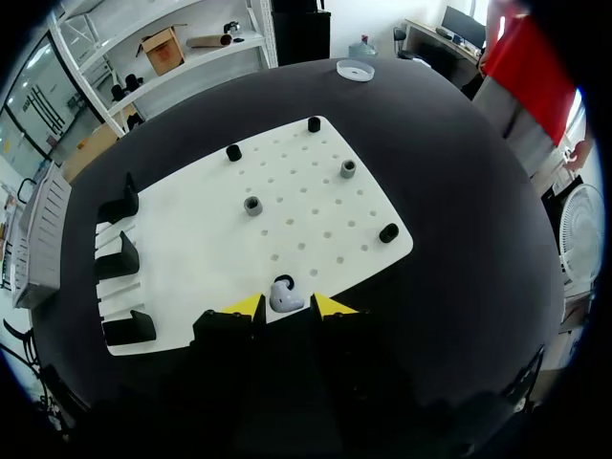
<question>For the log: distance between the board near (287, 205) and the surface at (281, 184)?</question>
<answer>2.0 centimetres</answer>
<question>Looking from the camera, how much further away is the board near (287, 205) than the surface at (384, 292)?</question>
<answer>2.5 centimetres</answer>
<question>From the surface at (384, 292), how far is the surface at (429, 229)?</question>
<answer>6.8 centimetres</answer>
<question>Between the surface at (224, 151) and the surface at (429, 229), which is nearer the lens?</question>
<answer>the surface at (429, 229)</answer>
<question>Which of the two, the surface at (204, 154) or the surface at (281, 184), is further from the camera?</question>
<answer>the surface at (204, 154)</answer>
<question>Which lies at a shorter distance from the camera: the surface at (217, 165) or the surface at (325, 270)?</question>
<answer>the surface at (325, 270)</answer>
